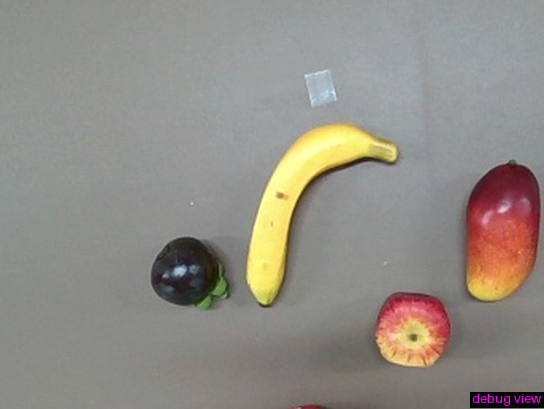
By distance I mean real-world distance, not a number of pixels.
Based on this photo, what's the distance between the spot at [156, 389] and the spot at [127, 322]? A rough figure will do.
7 centimeters.
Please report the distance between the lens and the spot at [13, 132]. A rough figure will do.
63 centimeters.
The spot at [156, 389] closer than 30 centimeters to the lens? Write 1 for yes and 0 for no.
0
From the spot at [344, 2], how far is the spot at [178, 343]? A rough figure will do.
36 centimeters.
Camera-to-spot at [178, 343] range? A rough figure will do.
61 centimeters.
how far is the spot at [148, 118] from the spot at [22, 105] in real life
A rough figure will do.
12 centimeters.
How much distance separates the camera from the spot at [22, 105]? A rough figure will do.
63 centimeters.
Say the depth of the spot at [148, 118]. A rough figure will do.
61 centimeters.
